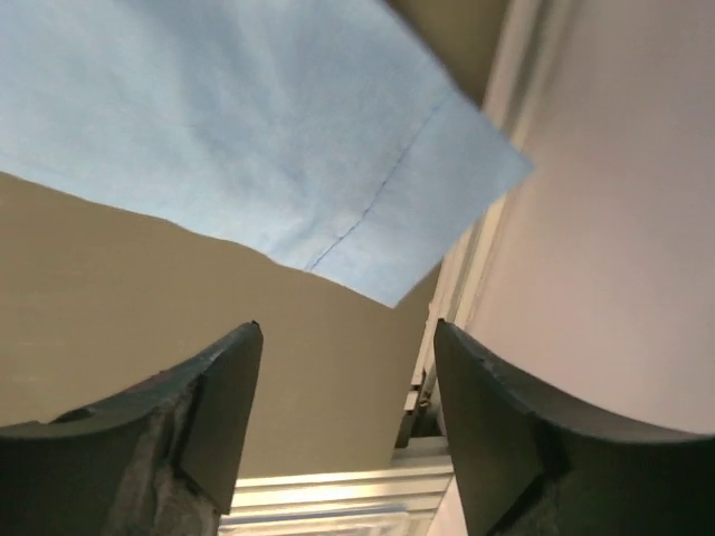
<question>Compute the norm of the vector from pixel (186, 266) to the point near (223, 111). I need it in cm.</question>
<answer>8.5 centimeters</answer>
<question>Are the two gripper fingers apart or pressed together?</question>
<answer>The two fingers are apart, with a clear gap between them.</answer>
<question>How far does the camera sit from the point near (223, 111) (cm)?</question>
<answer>17.5 centimeters</answer>
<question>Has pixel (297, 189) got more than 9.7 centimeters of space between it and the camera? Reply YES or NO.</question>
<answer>YES</answer>
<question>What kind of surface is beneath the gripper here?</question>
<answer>It is a plain, flat brownish-tan surface with a pale raised edge along the side.</answer>
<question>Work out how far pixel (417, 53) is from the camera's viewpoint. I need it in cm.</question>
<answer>17.3 centimeters</answer>
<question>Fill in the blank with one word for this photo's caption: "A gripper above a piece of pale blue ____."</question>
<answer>Fabric</answer>
